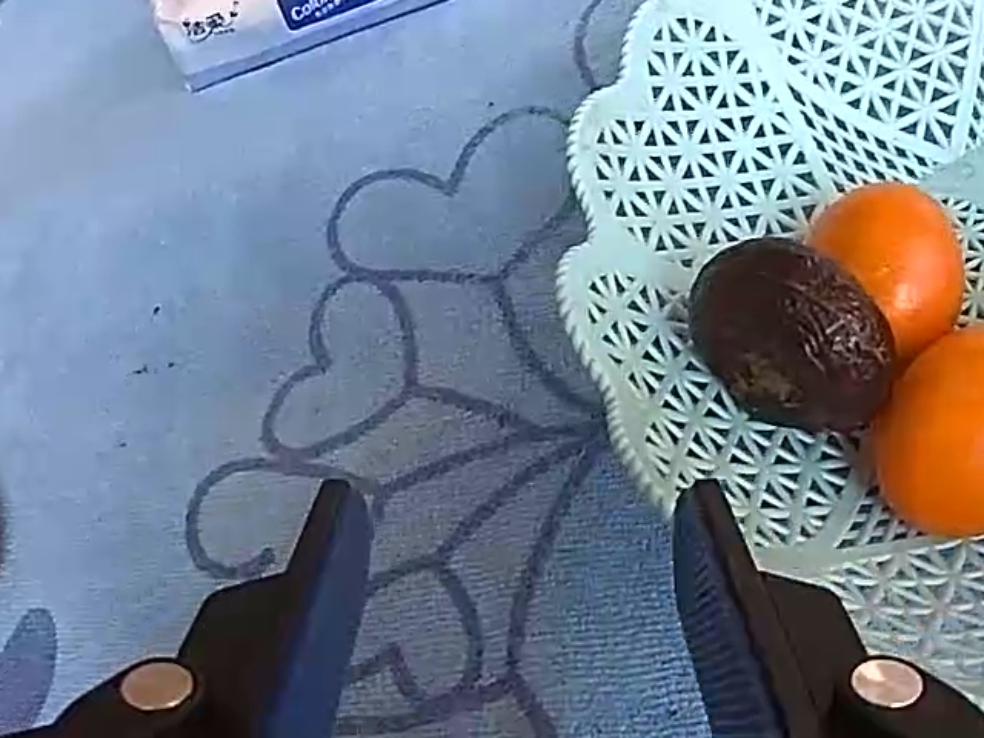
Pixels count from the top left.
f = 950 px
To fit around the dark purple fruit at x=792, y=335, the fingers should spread 4 cm.
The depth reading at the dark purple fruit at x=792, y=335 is 16 cm.
